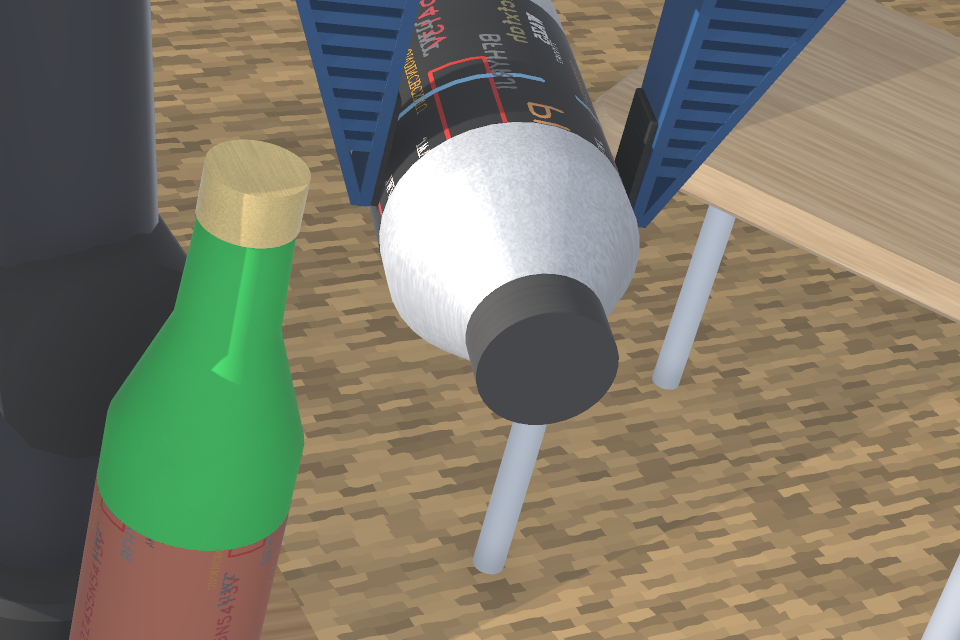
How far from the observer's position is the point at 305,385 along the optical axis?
214.0cm

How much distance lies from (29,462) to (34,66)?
15.2cm

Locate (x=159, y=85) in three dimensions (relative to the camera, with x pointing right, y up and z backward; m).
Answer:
(-0.361, 0.264, -2.542)

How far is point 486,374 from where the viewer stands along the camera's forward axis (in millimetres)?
462

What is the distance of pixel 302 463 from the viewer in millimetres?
2042

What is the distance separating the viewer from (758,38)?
19.07 inches

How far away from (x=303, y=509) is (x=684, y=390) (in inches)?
18.60

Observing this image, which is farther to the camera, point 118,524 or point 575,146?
point 118,524

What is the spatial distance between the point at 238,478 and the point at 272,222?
8.2cm

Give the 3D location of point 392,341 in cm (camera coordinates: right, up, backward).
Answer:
(-8.7, -2.1, -223.2)

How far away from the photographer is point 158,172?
239.1 centimetres

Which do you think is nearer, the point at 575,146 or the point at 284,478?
the point at 575,146

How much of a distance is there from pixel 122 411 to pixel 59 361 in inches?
1.62

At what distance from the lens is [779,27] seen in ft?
1.601

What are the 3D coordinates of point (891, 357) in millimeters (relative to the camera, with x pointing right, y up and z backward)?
(441, -40, -2418)

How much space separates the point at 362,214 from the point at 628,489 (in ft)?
1.576

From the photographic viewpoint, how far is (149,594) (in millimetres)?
681

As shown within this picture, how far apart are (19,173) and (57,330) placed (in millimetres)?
50

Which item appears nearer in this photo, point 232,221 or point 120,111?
point 232,221

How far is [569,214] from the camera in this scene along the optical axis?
1.555 feet

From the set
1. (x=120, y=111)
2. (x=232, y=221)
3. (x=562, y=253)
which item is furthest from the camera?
(x=120, y=111)

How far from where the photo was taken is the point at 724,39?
1.585 feet

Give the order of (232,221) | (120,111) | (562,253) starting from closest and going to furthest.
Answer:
(562,253) → (232,221) → (120,111)
